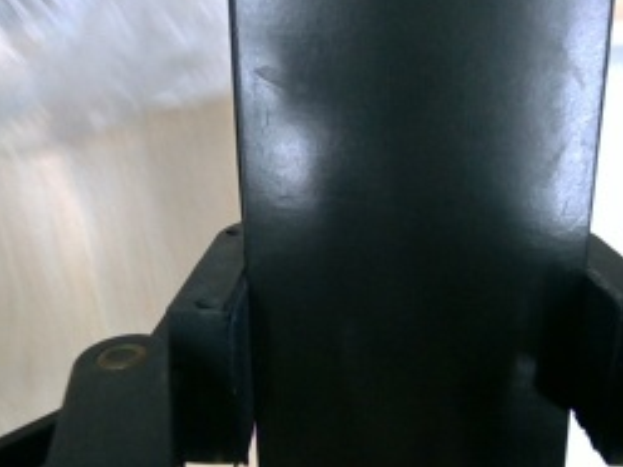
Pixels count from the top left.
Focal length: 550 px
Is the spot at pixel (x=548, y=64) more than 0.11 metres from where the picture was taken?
no
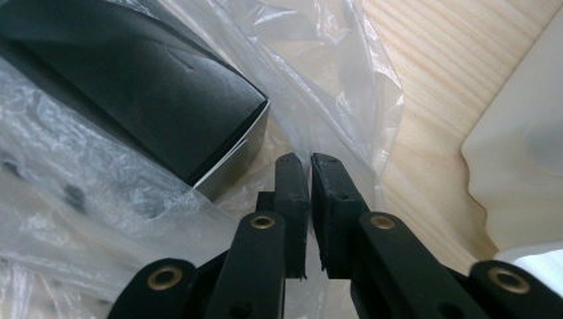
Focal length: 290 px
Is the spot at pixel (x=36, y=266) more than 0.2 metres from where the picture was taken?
no
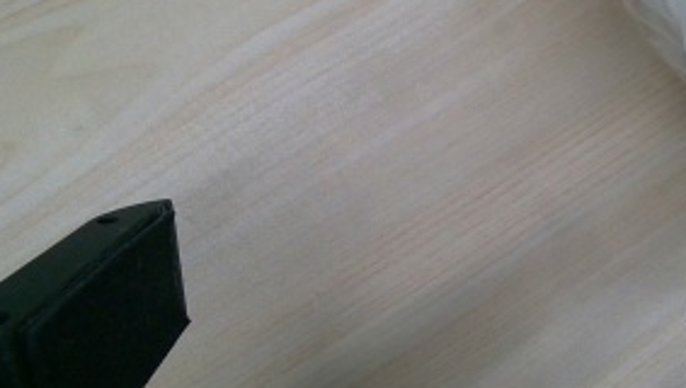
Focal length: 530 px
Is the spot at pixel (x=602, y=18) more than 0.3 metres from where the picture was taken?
no
